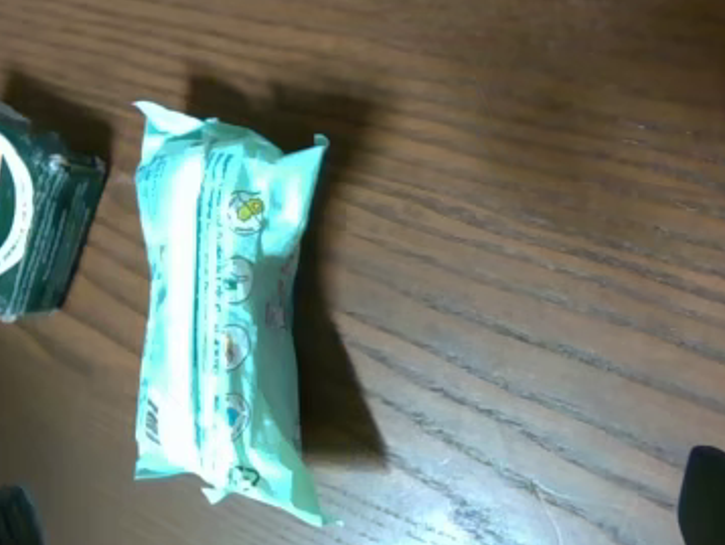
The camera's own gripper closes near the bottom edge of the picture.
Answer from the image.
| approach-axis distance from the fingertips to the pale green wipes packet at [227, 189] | 3.6 inches. |
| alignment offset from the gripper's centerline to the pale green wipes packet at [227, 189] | Left 1.1 inches / up 0.9 inches. |
